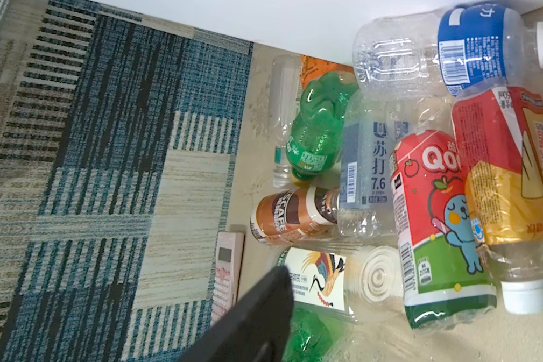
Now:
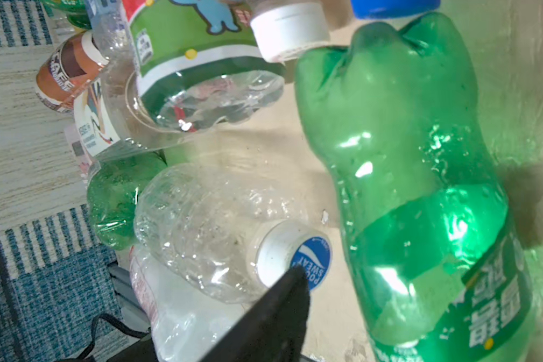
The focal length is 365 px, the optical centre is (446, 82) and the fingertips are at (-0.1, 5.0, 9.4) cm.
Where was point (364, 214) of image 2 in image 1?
out of view
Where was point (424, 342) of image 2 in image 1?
out of view
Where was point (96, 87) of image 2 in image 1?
[337, 261]
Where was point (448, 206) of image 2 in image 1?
out of view
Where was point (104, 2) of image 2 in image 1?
[363, 201]
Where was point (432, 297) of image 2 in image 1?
out of view
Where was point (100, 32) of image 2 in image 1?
[352, 217]
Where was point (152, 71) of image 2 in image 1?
[429, 293]
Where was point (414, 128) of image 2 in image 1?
out of view
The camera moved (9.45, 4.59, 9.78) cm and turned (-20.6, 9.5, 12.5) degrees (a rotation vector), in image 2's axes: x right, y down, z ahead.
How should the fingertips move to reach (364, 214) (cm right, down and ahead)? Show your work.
Match in image 1: out of view, so can't triangulate
Depth ≈ 11.6 cm
Right of the camera ≈ -2.6 cm
Down from the camera ≈ 3.9 cm
From the fingertips = (right, down, depth) - fingertips = (-2.6, 3.9, 11.6) - (-0.1, 5.0, 9.4) = (-2.5, -1.1, 2.2) cm
Between the fingers? no
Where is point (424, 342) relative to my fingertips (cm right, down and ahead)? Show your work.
Match in image 1: out of view, so can't triangulate
Depth ≈ 10.7 cm
Right of the camera ≈ -0.6 cm
Down from the camera ≈ 7.2 cm
From the fingertips = (right, down, depth) - fingertips = (-0.6, 7.2, 10.7) - (-0.1, 5.0, 9.4) = (-0.5, 2.2, 1.3) cm
Between the fingers? no
